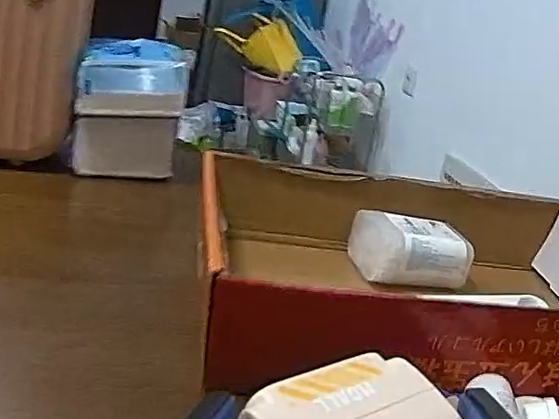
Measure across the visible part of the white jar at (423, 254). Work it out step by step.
True size ≈ 10.0 cm
Edge pixels: (347, 242), (472, 262)
Size in pixels = sqrt((472 - 347)^2 + (262 - 242)^2) = 127 px
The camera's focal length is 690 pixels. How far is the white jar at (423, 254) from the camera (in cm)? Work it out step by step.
Depth = focal length * true size / size in pixels = 690 * 10.0 / 127 = 54.3 cm
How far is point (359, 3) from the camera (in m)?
2.685
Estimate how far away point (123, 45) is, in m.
0.603
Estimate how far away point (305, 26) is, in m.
2.640
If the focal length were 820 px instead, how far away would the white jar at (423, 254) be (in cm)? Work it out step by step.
Depth = focal length * true size / size in pixels = 820 * 10.0 / 127 = 64.6 cm
